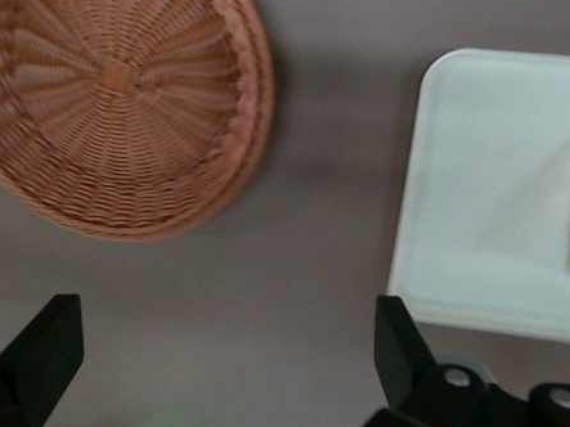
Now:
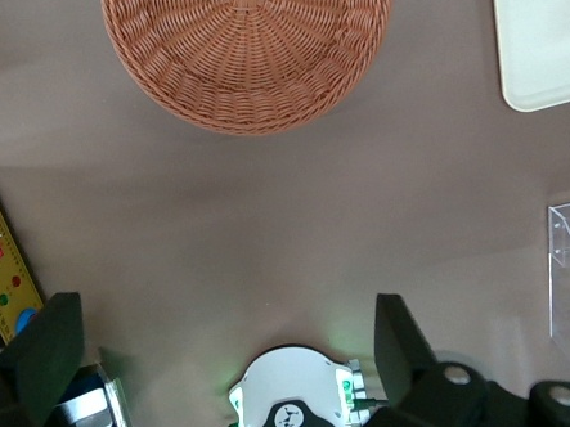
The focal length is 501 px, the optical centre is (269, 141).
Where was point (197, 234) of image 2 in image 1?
[16, 300]
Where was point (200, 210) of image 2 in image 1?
[24, 277]
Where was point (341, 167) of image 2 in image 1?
[187, 293]
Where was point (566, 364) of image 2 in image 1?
out of view
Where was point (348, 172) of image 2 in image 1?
[192, 302]
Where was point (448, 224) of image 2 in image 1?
[292, 398]
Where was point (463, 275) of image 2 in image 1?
out of view
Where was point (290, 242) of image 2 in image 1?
[112, 347]
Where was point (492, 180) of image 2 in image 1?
[355, 373]
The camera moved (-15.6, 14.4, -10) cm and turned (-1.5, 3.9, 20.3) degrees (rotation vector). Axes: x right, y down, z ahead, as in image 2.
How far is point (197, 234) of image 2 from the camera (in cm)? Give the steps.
Same point in image 1: (16, 300)
Lens distortion: small
With the camera's turn undone = (16, 300) rotated by (1.5, -3.9, -20.3) degrees = (47, 376)
Disparity in x = 47 - 197 = -150 px
Pixels from centre = 47 - 269 = -222 px
Depth = (focal length · move right - pixels from centre · move ahead) / disparity = (501 · (-15.6) - (-222) · (-10)) / (-150) = (-7815.6 - 2220) / (-150) = -10035.6 / (-150) = 66.9 cm
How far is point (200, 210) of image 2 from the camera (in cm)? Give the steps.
Same point in image 1: (24, 277)
Lens distortion: small
With the camera's turn undone = (24, 277) rotated by (1.5, -3.9, -20.3) degrees = (46, 352)
Disparity in x = 46 - 200 = -154 px
Pixels from centre = 46 - 269 = -223 px
Depth = (focal length · move right - pixels from centre · move ahead) / disparity = (501 · (-15.6) - (-223) · (-10)) / (-154) = (-7815.6 - 2230) / (-154) = -10045.6 / (-154) = 65.2 cm
